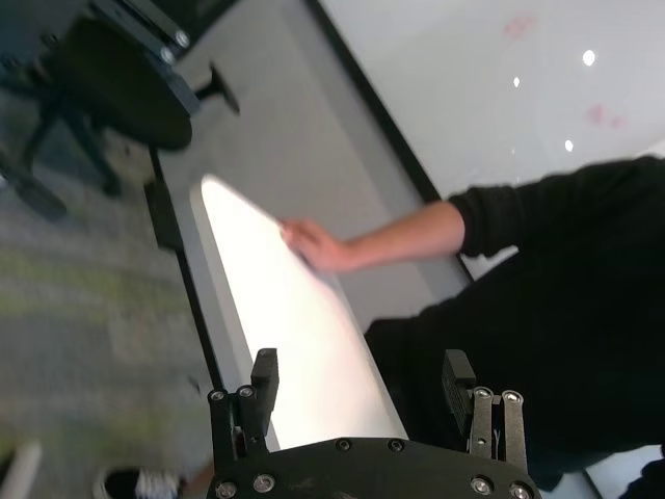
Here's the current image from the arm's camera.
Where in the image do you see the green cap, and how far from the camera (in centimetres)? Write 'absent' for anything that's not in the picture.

absent

Give the depth of the spot at <534, 442> relative to the camera. Use centimetres.

60.5

At which pixel can you see the black office chair, and how far away, in centimetres? Write 'absent' for anything that's not in the picture.

<115, 94>, 113.1 centimeters

Could you figure out which of the spot at <197, 68> and the spot at <190, 453> is farther away?

spot at <197, 68>

